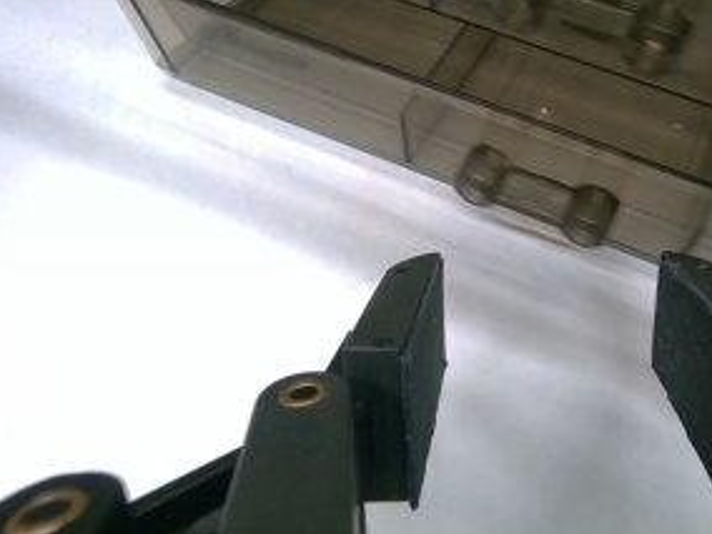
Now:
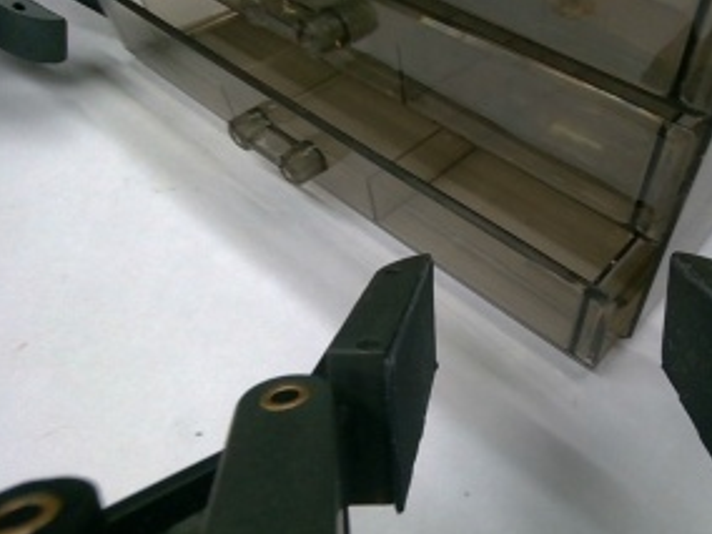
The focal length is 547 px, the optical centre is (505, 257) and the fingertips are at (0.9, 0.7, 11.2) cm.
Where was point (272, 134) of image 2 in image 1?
[521, 179]
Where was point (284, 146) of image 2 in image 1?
[554, 196]
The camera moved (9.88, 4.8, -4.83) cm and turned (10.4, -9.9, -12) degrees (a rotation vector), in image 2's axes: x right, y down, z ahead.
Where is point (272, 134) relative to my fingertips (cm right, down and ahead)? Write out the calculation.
Match in image 1: (521, 179)
Lens distortion: small
Corrected for the turn = (521, 179) rotated by (-10.4, 9.9, 12) degrees = (622, 293)
Disparity in x = 622 − 272 = 350 px
Pixels from centre = 622 − 505 = 117 px
Depth = (focal length × move right − pixels from centre × move ahead) ÷ disparity = (547 × 9.88 − 117 × (-4.83)) ÷ 350 = (5404.36 − (-565.11)) ÷ 350 = 5969.47 ÷ 350 = 17.1 cm
Right of the camera = (x − centre x) × depth ÷ focal length = (272 − 505) × 17.1 ÷ 547 = -7.3 cm
Down from the camera = (y − centre y) × depth ÷ focal length = (134 − 257) × 17.1 ÷ 547 = -3.8 cm
Offset = (right, down, depth) − fingertips = (-7.3, -3.8, 17.1) − (0.9, 0.7, 11.2) = (-8.2, -4.5, 5.9) cm
Would the fingertips close on that exact spot? no
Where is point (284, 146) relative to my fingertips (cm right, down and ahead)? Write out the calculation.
Match in image 1: (554, 196)
Lens distortion: small
Corrected for the turn = (554, 196) rotated by (-10.4, 9.9, 12) degrees = (653, 317)
Disparity in x = 653 − 284 = 369 px
Pixels from centre = 653 − 505 = 148 px
Depth = (focal length × move right − pixels from centre × move ahead) ÷ disparity = (547 × 9.88 − 148 × (-4.83)) ÷ 369 = (5404.36 − (-714.84)) ÷ 369 = 6119.2 ÷ 369 = 16.6 cm
Right of the camera = (x − centre x) × depth ÷ focal length = (284 − 505) × 16.6 ÷ 547 = -6.7 cm
Down from the camera = (y − centre y) × depth ÷ focal length = (146 − 257) × 16.6 ÷ 547 = -3.4 cm
Offset = (right, down, depth) − fingertips = (-6.7, -3.4, 16.6) − (0.9, 0.7, 11.2) = (-7.6, -4.1, 5.4) cm
Would the fingertips close on that exact spot? no
